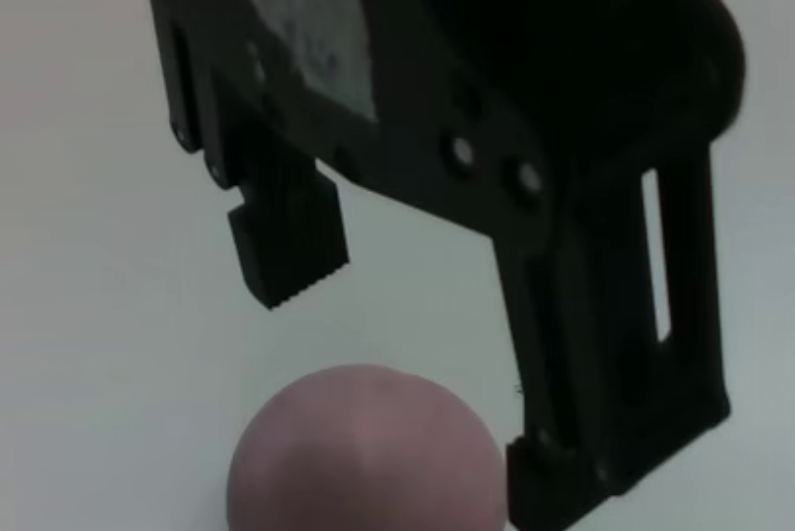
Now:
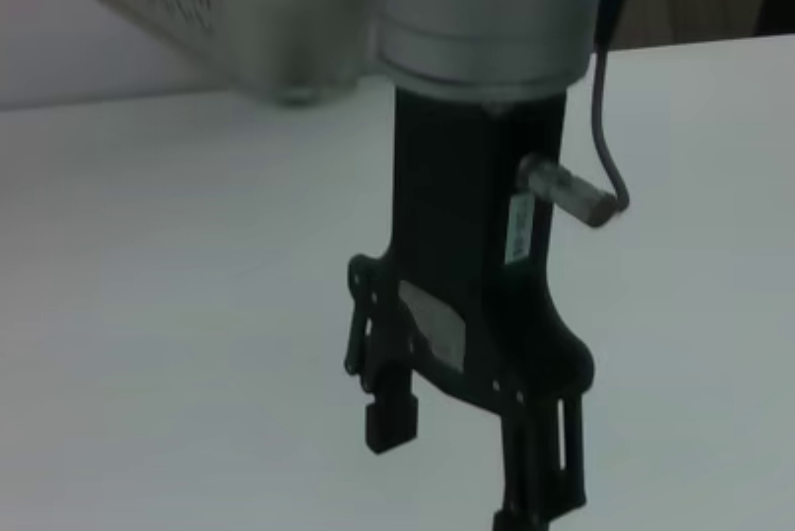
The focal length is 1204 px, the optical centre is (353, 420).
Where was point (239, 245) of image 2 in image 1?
out of view
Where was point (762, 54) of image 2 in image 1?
out of view
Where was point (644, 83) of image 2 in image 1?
out of view
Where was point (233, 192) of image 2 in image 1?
out of view
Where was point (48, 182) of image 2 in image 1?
out of view
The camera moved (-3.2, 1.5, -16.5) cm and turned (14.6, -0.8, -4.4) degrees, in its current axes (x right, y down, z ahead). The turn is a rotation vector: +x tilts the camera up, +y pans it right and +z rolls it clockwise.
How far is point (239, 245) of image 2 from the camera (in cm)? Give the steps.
In image 1: out of view, so can't triangulate
Depth ≈ 72.3 cm
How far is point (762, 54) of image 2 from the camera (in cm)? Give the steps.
In image 1: out of view, so can't triangulate
Depth ≈ 76.1 cm
